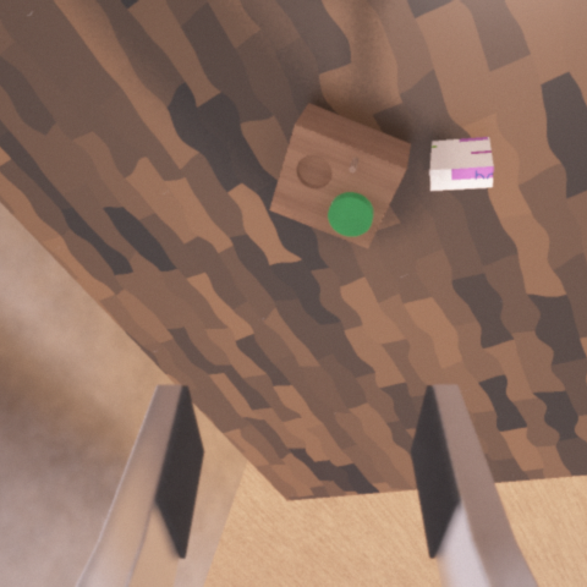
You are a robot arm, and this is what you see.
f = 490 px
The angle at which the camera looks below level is 48°.
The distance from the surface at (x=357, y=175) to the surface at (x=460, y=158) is 77 mm.
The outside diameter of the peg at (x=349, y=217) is 37 mm.
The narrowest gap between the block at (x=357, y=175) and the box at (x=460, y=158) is 17 mm.
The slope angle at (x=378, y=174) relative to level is 0°.
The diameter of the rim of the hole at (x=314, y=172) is 29 mm.
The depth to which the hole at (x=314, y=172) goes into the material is 6 mm.
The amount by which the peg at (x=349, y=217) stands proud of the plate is 9 mm.
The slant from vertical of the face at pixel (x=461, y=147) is 0°.
